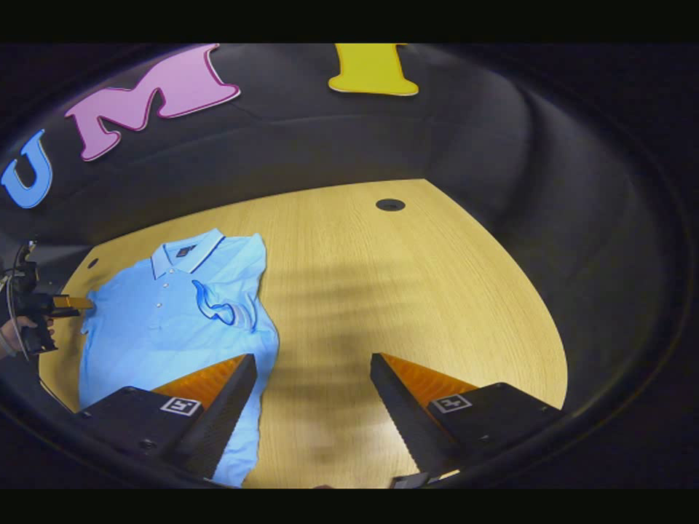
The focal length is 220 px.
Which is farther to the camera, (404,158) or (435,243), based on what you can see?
(404,158)

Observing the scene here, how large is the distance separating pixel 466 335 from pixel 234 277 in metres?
0.341

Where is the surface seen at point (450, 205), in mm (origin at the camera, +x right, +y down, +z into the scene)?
(242, -152, 456)

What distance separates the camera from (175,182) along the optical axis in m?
0.358

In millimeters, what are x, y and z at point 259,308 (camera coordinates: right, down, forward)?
(-114, 67, 261)

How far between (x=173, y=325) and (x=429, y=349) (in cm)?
35.1

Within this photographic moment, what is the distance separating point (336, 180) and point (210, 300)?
417 mm

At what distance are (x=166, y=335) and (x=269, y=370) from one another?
180 millimetres

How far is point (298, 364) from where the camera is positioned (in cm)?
21.2

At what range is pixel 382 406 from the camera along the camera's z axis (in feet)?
0.577

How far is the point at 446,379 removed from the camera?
0.315ft

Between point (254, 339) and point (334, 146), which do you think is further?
point (334, 146)

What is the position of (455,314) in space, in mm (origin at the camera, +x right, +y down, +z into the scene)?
(142, 73, 254)

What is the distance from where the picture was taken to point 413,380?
100mm

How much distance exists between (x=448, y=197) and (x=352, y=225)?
287mm

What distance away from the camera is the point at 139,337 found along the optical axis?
0.203 metres

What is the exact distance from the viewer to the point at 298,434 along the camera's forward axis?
148 millimetres

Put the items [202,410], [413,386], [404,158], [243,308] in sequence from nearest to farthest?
[202,410] < [413,386] < [243,308] < [404,158]

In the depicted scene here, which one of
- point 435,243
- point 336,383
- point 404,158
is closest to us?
point 336,383

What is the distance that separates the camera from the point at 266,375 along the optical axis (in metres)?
0.197

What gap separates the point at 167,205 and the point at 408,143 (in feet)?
2.096

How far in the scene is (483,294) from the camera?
0.275 meters

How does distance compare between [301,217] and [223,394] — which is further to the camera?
[301,217]
